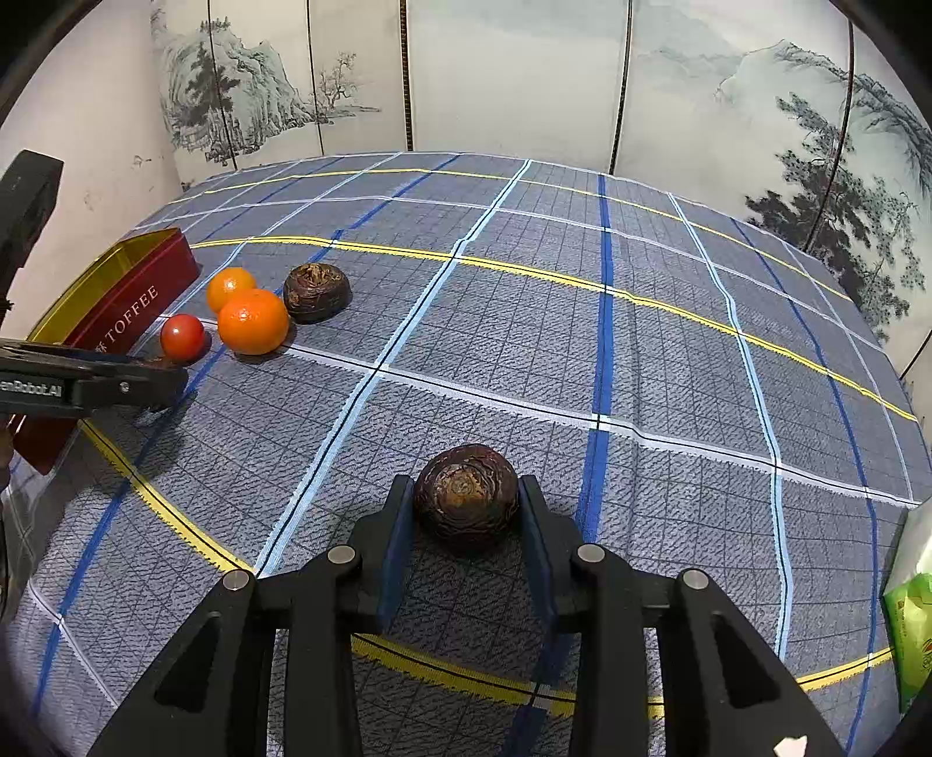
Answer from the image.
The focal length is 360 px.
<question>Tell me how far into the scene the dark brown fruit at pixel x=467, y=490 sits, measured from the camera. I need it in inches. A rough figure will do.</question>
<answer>around 4 in</answer>
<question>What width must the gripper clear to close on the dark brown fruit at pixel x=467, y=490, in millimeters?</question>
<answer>around 32 mm</answer>
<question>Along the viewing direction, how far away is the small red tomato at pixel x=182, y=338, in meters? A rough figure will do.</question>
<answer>around 0.16 m</answer>
